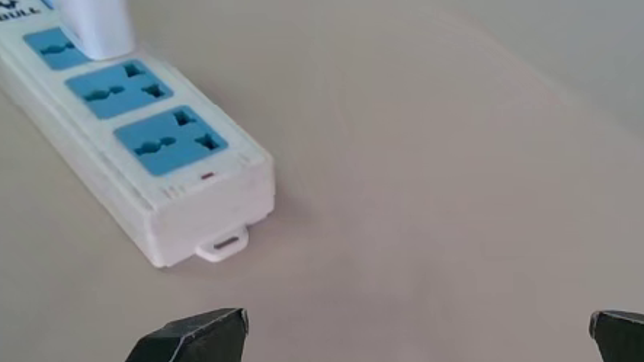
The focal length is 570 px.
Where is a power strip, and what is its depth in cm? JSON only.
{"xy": [185, 181], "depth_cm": 20.9}
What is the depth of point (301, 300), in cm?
22.0
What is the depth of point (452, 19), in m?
0.37
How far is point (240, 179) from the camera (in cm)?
21.9
